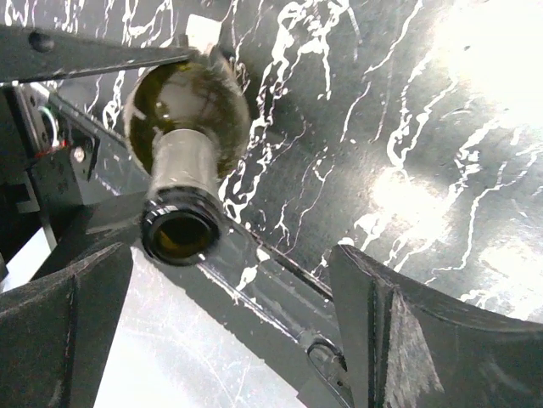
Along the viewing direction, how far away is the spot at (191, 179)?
12.9 cm.

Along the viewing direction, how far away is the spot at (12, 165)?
15.1 cm.

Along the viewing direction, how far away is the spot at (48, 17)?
48.9 cm.

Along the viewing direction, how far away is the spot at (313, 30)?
32.1 cm.

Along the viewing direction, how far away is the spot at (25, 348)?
7.3 cm.

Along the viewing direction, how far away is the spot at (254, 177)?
37.9 cm.

